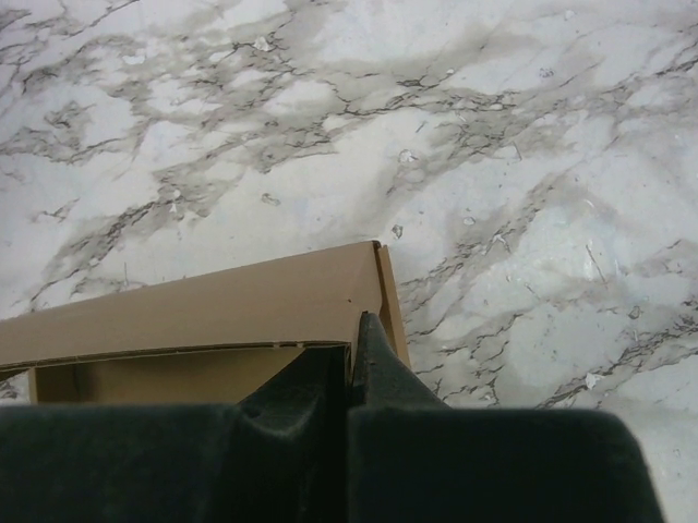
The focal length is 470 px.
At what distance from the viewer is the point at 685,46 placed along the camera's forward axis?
0.27 m

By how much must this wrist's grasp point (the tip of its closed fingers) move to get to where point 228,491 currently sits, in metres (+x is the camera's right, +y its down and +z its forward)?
(-0.012, -0.002, -0.113)

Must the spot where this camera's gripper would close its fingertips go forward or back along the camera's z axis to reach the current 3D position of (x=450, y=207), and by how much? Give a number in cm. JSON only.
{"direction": "forward", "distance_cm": 12.3}

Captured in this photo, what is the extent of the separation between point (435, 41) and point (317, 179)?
0.11 metres

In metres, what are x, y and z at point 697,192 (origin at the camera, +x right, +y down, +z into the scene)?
(0.195, -0.039, 0.253)

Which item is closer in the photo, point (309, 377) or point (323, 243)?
point (309, 377)

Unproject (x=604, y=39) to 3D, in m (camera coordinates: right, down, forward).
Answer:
(0.152, -0.132, 0.273)

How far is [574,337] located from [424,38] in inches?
7.81

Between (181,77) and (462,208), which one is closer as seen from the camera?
(462,208)

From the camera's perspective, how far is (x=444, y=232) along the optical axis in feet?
0.89

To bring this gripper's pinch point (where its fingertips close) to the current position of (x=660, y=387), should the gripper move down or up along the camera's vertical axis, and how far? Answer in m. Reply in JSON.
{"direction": "down", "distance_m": 0.047}

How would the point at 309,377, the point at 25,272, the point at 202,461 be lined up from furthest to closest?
1. the point at 25,272
2. the point at 309,377
3. the point at 202,461

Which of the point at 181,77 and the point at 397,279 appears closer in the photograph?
the point at 397,279

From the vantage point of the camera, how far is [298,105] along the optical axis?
29.6 centimetres

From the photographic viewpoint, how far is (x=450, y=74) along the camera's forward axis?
28.4cm

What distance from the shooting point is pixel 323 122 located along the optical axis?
0.956 ft

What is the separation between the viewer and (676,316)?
0.24 m

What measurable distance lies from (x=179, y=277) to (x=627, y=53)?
0.30 m

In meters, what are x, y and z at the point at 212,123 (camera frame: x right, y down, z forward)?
(-0.086, -0.087, 0.302)

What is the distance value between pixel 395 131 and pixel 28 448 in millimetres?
272

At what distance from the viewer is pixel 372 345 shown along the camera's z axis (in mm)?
111

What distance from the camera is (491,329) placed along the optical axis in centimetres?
25.9

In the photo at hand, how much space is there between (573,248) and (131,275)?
0.26 meters

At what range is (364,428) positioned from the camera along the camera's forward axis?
33mm

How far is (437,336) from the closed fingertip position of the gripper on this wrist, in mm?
125

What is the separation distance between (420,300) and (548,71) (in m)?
0.16

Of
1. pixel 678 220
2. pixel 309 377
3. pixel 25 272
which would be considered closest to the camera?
pixel 309 377
